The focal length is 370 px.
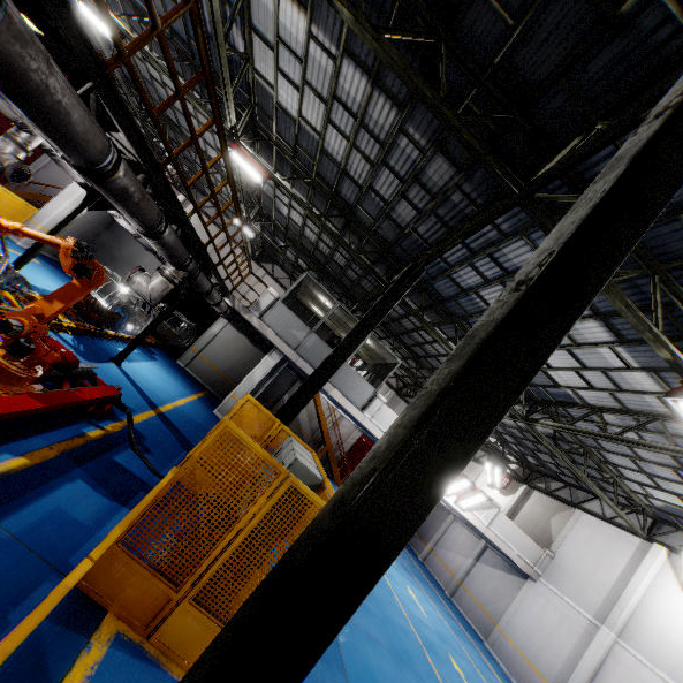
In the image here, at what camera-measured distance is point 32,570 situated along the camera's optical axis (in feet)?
11.9

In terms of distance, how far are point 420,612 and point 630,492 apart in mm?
10043

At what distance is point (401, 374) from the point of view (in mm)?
28440

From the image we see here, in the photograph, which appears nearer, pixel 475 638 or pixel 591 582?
pixel 591 582

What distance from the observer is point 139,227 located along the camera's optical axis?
590cm

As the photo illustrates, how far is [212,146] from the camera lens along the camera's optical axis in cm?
1871

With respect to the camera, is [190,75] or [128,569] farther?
[190,75]

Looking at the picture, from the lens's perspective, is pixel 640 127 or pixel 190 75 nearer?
pixel 640 127

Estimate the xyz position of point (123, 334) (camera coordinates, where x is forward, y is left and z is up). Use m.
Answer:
(13.93, 8.19, 0.25)

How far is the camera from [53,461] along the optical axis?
206 inches

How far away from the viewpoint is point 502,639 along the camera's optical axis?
16766 mm

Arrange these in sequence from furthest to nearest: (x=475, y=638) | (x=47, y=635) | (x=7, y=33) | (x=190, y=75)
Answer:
(x=475, y=638) → (x=190, y=75) → (x=47, y=635) → (x=7, y=33)

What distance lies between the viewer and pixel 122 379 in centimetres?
1041

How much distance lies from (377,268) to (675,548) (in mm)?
16202

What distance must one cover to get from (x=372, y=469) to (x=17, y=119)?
426 inches

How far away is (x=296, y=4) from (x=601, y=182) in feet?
28.1

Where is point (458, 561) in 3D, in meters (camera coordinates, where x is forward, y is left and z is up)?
(22.46, -7.25, -13.58)

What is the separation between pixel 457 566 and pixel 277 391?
54.3 feet

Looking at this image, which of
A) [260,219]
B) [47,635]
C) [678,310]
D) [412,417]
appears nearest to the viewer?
[412,417]

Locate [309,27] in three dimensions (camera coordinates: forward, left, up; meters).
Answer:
(8.32, 0.72, 6.98)

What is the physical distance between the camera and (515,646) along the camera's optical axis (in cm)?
1611

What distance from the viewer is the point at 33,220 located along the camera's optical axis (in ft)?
48.5

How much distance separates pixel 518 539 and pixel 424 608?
630cm
